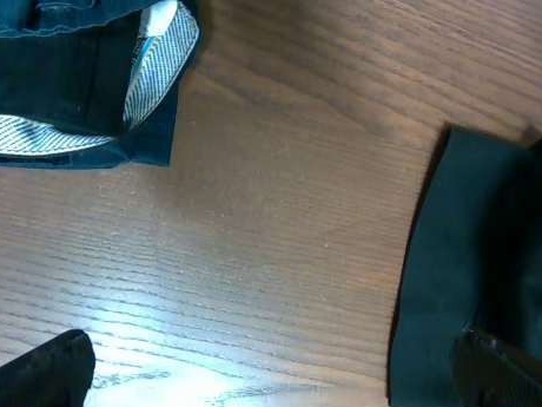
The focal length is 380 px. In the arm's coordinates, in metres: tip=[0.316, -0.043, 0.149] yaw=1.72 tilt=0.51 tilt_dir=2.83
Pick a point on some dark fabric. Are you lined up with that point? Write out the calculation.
Dark fabric: at (526, 266)
Going straight down, the gripper lands at: (214, 262)
Error right in the image ≈ 0.237 m
Error up in the image ≈ -0.007 m
Image right, in the arm's axes = (cos(yaw), sin(yaw)) = (cos(1.72), sin(1.72)) = (-0.149, 0.989)
Image up, in the arm's axes = (-sin(yaw), cos(yaw)) = (-0.989, -0.149)
Move = error right * image right + error up * image up = 0.237 * (-0.149, 0.989) + (-0.007) * (-0.989, -0.149) = (-0.028, 0.235) m
Target = tip + move = (0.316, -0.043) + (-0.028, 0.235) = (0.288, 0.192) m
Distance to move = sqrt((-0.028)^2 + 0.235^2) = 0.237 m
Lined up (within 0.02 m)? 0.237 >= 0.02, so no
